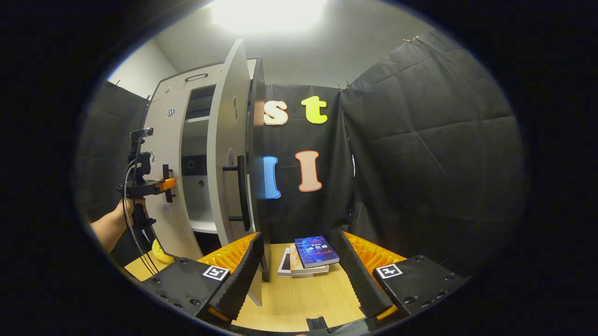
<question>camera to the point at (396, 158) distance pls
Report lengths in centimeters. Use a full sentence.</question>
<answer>From where the picture was taken, the point at (396, 158) is about 61.1 cm away.</answer>
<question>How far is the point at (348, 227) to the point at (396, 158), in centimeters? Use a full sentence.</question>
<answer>The estimated distance from the point at (396, 158) to the point at (348, 227) is 70.8 cm.</answer>
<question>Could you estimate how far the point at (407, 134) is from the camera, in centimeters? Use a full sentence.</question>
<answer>Looking through the camera, the point at (407, 134) is about 52.1 cm away.</answer>
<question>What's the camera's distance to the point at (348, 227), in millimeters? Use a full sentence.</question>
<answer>From the viewpoint of this photo, the point at (348, 227) is 1043 mm away.</answer>
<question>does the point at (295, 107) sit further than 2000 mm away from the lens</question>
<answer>No</answer>
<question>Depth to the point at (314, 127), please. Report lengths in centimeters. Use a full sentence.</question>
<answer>The point at (314, 127) lies at roughly 111.4 cm from the camera.</answer>
